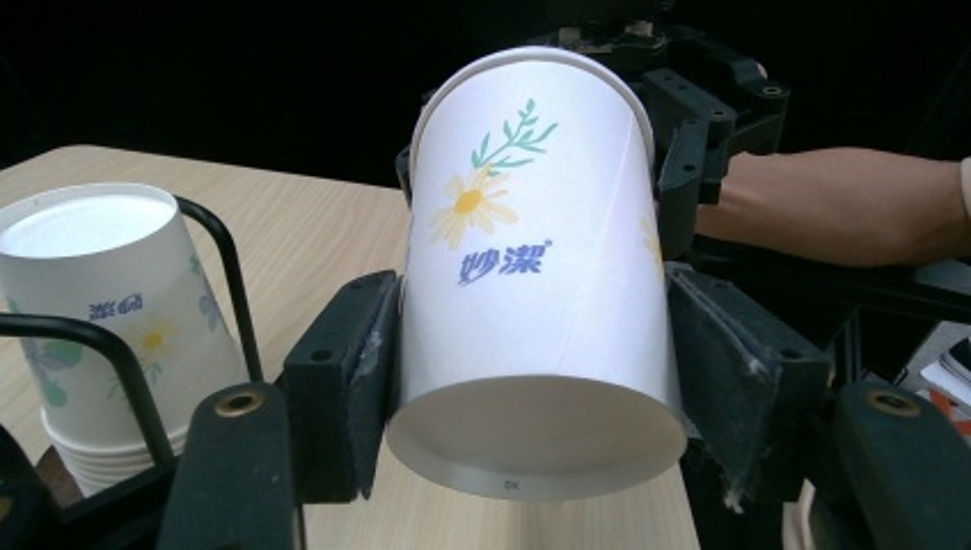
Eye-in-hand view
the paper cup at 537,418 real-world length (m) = 0.087
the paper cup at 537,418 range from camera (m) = 0.077
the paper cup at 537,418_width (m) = 0.045
